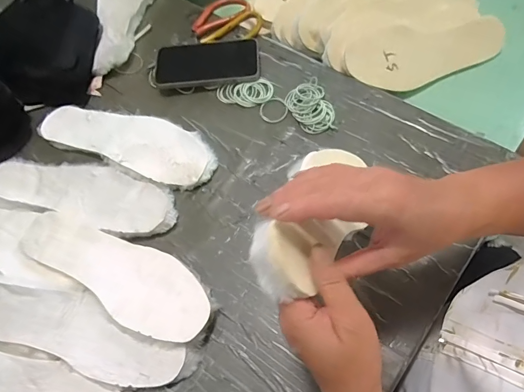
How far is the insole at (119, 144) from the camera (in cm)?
52.3
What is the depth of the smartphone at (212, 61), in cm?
56.0
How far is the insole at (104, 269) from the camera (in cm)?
44.8
